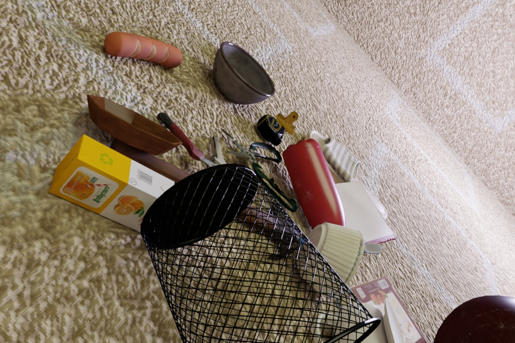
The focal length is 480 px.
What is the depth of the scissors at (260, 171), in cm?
86.1
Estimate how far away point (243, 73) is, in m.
0.951
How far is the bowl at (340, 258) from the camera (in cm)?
73.6
